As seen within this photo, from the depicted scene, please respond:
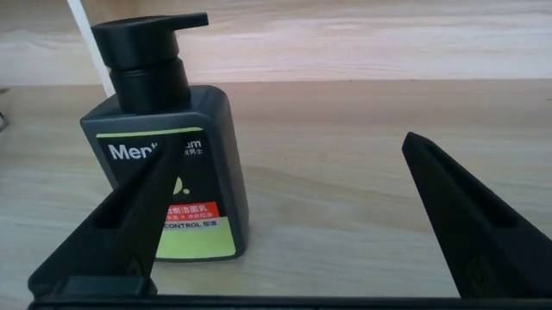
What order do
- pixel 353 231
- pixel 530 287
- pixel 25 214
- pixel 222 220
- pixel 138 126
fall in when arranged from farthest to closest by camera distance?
pixel 25 214 → pixel 353 231 → pixel 222 220 → pixel 138 126 → pixel 530 287

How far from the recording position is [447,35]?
35.6cm

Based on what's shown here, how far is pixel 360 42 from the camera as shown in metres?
0.387

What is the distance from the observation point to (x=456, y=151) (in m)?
0.270

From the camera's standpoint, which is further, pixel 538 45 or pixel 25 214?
pixel 538 45

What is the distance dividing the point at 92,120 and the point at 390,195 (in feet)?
0.698

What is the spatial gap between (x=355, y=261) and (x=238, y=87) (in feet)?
1.077

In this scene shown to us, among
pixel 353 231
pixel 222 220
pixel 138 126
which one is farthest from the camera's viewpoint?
pixel 353 231

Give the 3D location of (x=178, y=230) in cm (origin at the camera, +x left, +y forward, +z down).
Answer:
(5.8, 17.0, 4.6)

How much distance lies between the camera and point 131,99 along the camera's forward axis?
12.9cm

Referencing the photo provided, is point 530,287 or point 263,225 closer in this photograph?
point 530,287

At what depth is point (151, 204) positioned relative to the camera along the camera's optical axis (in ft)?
0.292

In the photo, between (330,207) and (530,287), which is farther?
(330,207)

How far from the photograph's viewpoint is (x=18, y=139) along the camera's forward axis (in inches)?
15.39

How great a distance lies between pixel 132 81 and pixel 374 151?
22.6 cm

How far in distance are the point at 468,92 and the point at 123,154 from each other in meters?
0.394

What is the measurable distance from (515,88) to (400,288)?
0.330 meters

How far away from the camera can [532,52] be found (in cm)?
34.4

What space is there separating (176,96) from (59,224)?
20.8 centimetres

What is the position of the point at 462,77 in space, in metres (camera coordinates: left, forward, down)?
(-0.255, 0.378, -0.106)

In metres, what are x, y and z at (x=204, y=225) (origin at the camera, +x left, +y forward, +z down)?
(0.042, 0.168, 0.042)

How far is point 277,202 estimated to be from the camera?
0.775 ft

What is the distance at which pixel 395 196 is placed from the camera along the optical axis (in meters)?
0.229
